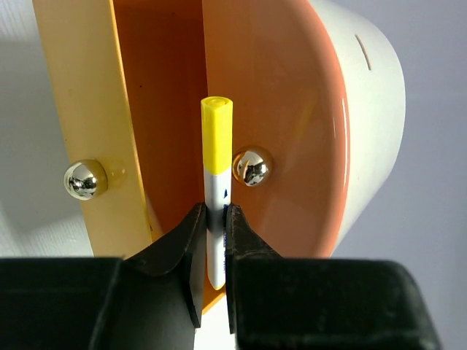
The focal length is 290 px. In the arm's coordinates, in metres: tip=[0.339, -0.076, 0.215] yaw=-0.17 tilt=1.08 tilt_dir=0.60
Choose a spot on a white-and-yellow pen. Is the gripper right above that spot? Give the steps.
White-and-yellow pen: pixel (217, 146)
Spot straight below the gripper: (51, 167)
Gap right in the image ≈ -0.018 m, after correcting for the viewing angle (in raw pixels, the point is right of the landing spot)
Gap up in the image ≈ 0.036 m
Image right, in the arm's axes = (cos(yaw), sin(yaw)) = (cos(-0.17), sin(-0.17)) = (0.986, -0.169)
Image up, in the arm's axes = (-sin(yaw), cos(yaw)) = (0.169, 0.986)
Move = gap right × image right + gap up × image up = -0.018 × (0.986, -0.169) + 0.036 × (0.169, 0.986) = (-0.012, 0.039) m
Goal = tip + move = (0.339, -0.076) + (-0.012, 0.039) = (0.327, -0.037) m
Distance to move = √((-0.012)² + 0.039²) = 0.041 m
Lined up (within 0.02 m)? 0.041 ≥ 0.02, so no
